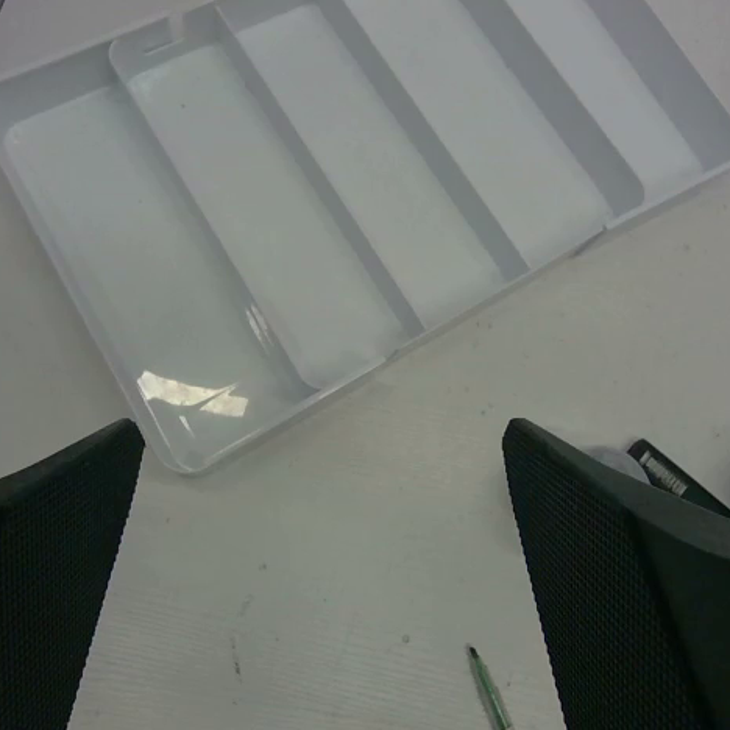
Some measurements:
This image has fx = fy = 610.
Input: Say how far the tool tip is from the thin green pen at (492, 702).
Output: That's about 27.9 centimeters.
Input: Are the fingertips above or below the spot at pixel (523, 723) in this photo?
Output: The fingertips appear above the spot at pixel (523, 723) in the photo.
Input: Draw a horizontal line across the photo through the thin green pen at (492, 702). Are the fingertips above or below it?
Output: The fingertips appear above the thin green pen at (492, 702) in the photo.
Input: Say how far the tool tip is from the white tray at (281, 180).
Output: That's about 30.1 centimeters.
